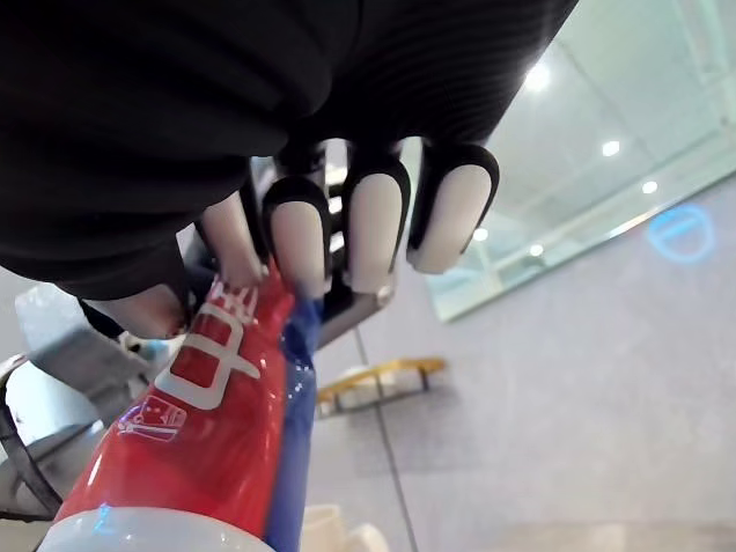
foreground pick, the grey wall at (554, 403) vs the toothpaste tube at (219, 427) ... the toothpaste tube
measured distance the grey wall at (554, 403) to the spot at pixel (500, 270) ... 19.7 cm
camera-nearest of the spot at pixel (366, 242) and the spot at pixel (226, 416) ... the spot at pixel (226, 416)
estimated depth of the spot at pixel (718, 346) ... 34.1 cm
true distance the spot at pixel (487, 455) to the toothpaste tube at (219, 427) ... 54.5 cm
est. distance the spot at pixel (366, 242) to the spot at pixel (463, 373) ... 52.3 cm
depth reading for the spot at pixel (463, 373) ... 56.3 cm
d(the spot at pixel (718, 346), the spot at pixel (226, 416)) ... 46.3 cm
